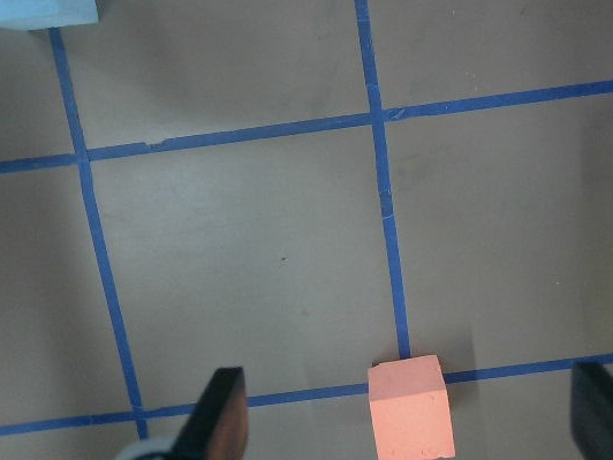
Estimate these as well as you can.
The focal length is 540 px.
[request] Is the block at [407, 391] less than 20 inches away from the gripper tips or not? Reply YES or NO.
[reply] YES
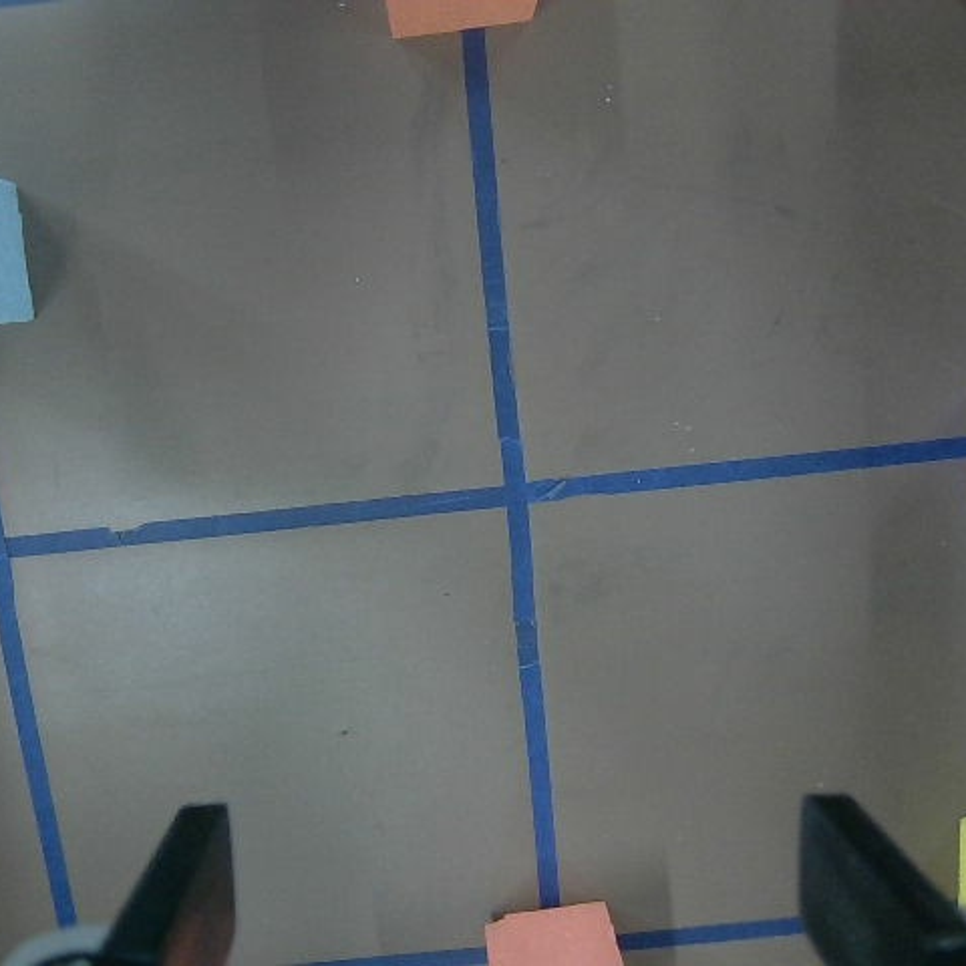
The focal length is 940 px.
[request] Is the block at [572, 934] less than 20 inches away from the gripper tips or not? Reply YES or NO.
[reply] YES
